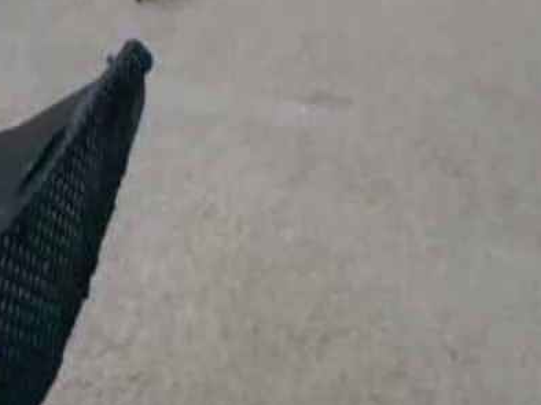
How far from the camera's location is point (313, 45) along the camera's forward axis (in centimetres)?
83.4

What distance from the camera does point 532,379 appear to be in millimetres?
493

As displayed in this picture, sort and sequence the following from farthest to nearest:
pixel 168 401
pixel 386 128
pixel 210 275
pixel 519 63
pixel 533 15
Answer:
pixel 533 15 → pixel 519 63 → pixel 386 128 → pixel 210 275 → pixel 168 401

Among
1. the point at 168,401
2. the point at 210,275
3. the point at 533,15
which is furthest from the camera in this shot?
the point at 533,15

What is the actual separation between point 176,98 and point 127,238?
0.594 feet

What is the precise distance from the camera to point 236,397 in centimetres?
50.3

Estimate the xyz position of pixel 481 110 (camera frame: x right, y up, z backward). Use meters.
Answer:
(0.236, 0.076, -0.731)

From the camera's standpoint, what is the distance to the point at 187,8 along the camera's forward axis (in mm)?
909

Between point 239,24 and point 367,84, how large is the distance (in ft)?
0.65

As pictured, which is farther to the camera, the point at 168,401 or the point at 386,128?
the point at 386,128

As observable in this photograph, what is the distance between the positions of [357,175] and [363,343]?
170mm

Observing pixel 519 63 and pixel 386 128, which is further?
pixel 519 63

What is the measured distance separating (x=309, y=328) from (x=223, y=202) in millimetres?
151

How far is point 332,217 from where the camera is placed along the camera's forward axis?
625 millimetres

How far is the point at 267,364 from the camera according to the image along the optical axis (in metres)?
0.52

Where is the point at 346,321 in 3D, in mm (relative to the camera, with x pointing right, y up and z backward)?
(61, -70, -541)

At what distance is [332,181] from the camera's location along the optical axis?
659 millimetres

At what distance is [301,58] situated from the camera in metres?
0.82

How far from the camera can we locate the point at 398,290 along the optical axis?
22.05 inches

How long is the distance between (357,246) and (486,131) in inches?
8.21

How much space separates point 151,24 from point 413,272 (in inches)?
18.41

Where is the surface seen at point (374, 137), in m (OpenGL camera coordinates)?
(0.110, 0.051, -0.705)
